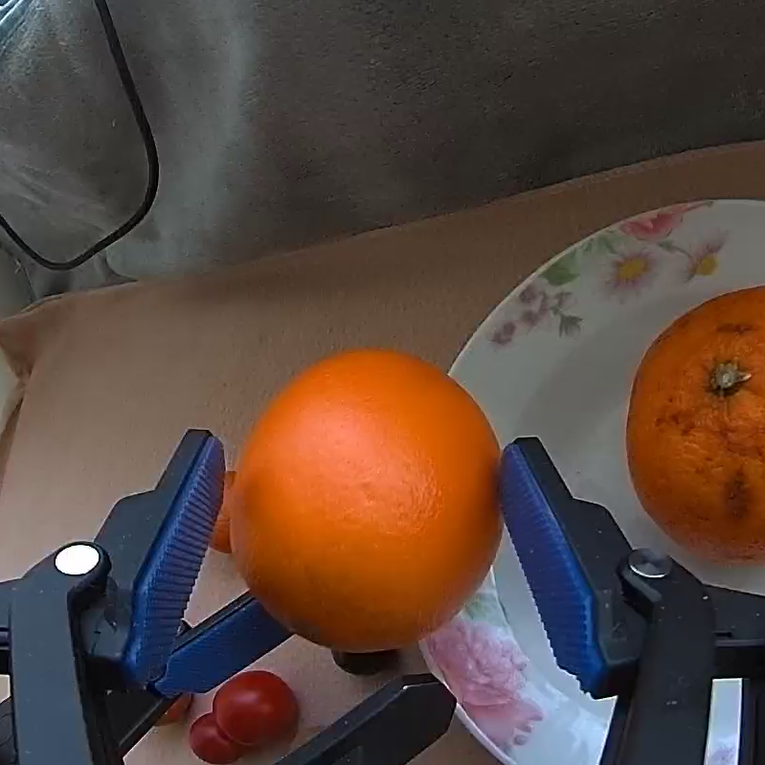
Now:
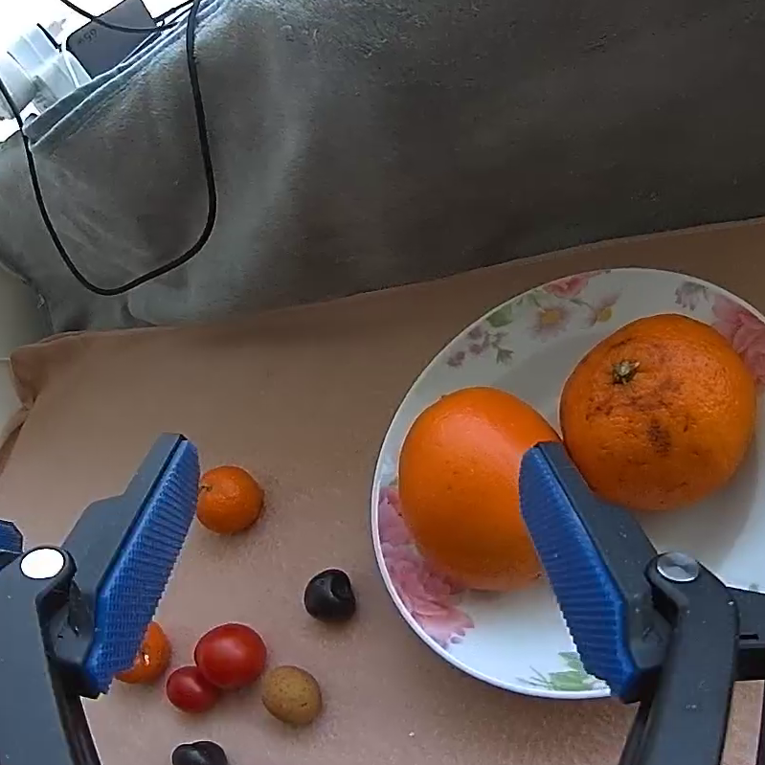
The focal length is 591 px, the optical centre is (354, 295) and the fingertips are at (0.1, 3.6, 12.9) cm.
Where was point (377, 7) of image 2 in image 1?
out of view
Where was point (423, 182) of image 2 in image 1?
[431, 91]
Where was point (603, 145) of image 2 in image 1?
[699, 22]
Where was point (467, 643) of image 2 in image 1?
[534, 738]
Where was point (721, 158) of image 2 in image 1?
out of view
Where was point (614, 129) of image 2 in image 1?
[715, 0]
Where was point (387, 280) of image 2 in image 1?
[397, 216]
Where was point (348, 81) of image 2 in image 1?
out of view
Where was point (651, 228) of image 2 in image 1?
[760, 133]
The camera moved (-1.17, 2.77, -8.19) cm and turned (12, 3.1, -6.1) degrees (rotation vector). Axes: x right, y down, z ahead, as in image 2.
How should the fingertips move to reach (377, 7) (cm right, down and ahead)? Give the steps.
Same point in image 1: out of view, so can't triangulate
Estimated depth ≈ 21.1 cm
Right of the camera ≈ 0.9 cm
Down from the camera ≈ -11.3 cm
From the fingertips = (right, down, depth) - fingertips = (0.9, -11.3, 21.1) - (0.1, 3.6, 12.9) = (0.8, -14.9, 8.2) cm
Between the fingers? no
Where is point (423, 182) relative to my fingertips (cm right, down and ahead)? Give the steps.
Same point in image 1: (431, 91)
Lens distortion: too large to triangulate
Estimated depth ≈ 26.4 cm
Right of the camera ≈ 3.2 cm
Down from the camera ≈ -5.2 cm
From the fingertips = (right, down, depth) - fingertips = (3.2, -5.2, 26.4) - (0.1, 3.6, 12.9) = (3.1, -8.8, 13.5) cm
Between the fingers? no
